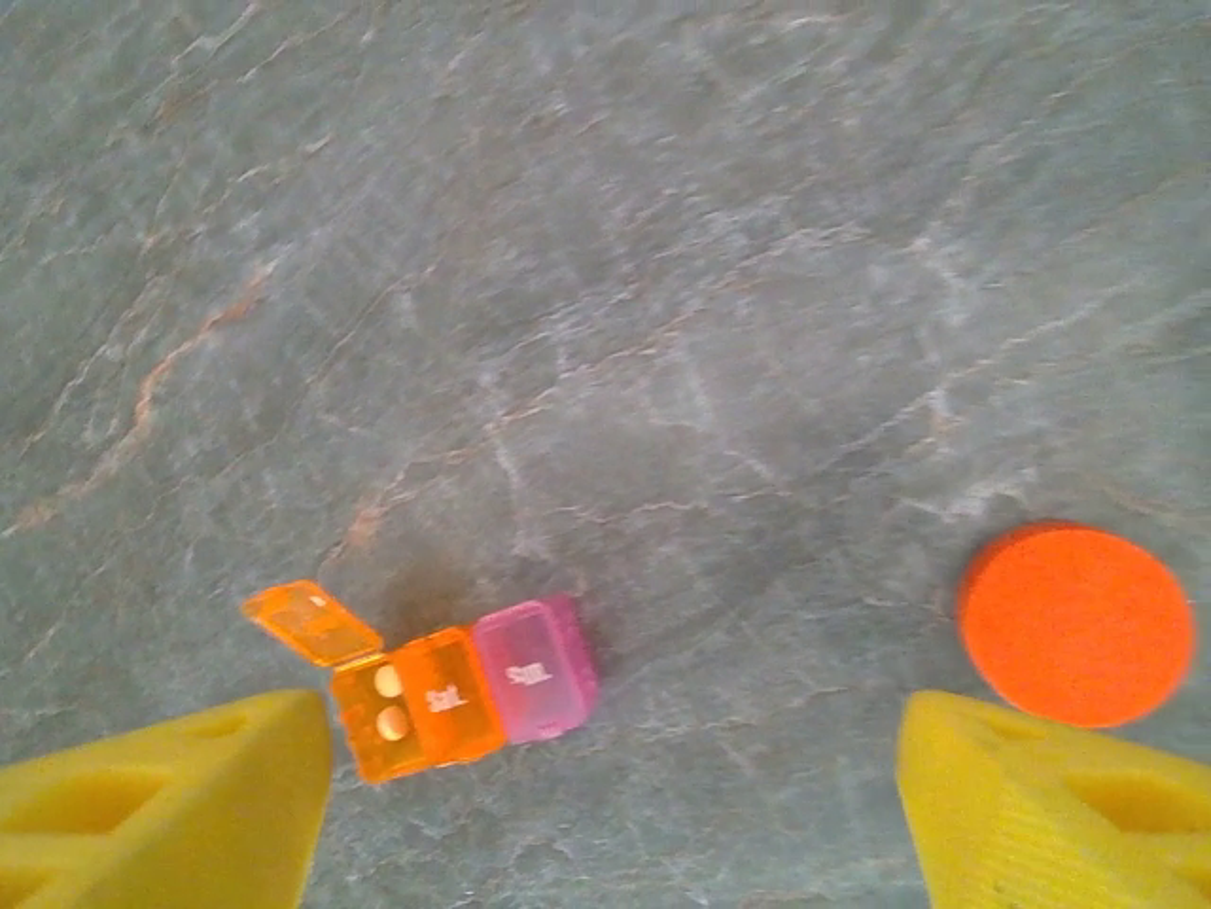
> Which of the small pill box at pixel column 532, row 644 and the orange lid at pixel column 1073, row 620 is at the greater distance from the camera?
The small pill box sits farther back.
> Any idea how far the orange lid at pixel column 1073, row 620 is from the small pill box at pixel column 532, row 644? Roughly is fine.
Estimated: 0.15 m.
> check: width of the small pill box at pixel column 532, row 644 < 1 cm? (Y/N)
N.
